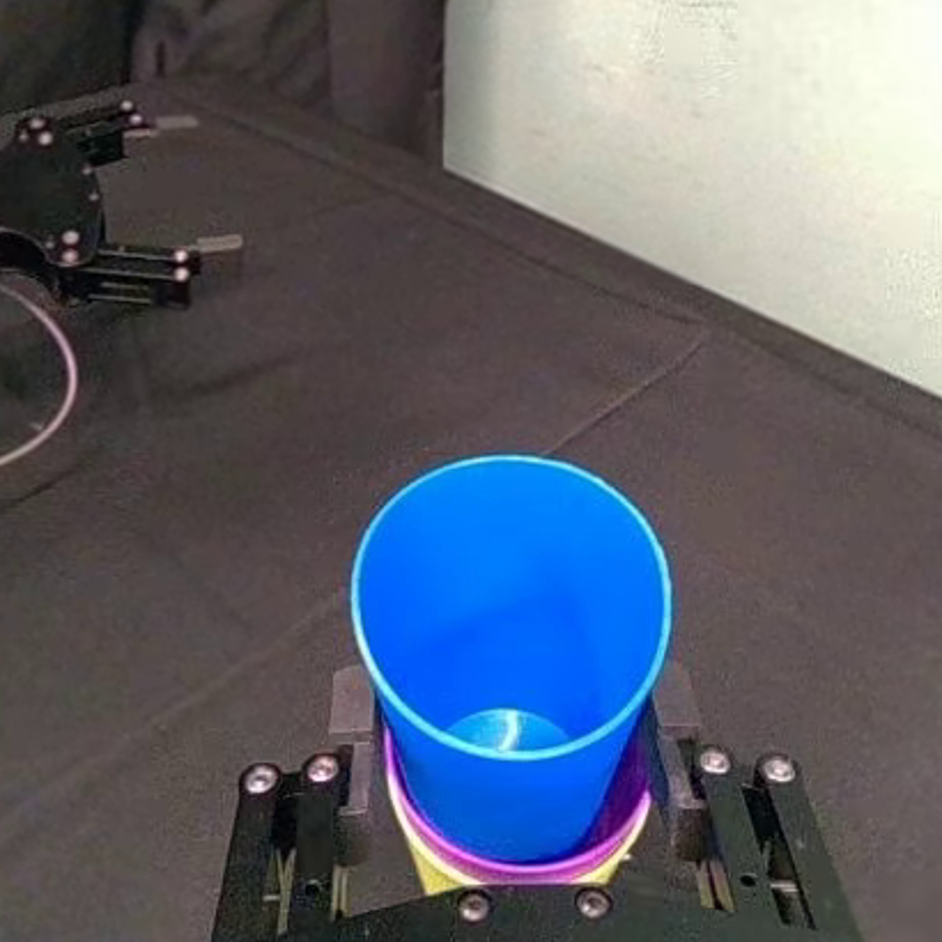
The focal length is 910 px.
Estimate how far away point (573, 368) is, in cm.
48.7
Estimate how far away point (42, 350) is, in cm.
49.2
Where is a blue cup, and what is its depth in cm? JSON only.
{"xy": [513, 589], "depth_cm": 19.4}
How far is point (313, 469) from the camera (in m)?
0.42
